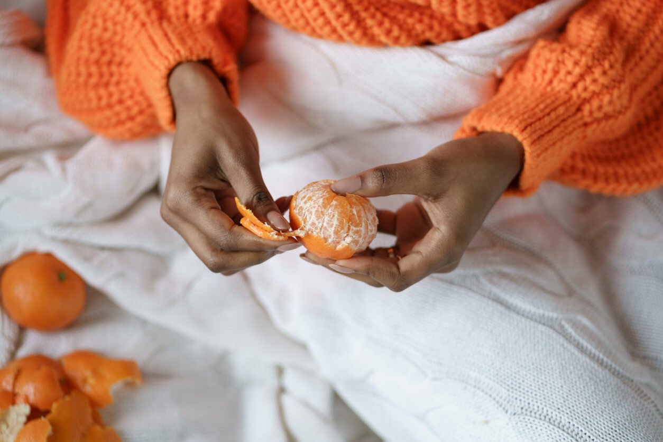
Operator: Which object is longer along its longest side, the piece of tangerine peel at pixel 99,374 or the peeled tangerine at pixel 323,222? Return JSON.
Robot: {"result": "peeled tangerine"}
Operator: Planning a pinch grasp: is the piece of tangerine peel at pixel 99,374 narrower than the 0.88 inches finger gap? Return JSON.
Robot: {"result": false}
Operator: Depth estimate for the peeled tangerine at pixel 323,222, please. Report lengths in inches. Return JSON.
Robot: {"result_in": 19.2}
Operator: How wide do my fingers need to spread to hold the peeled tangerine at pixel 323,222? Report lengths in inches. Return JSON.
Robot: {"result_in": 1.9}
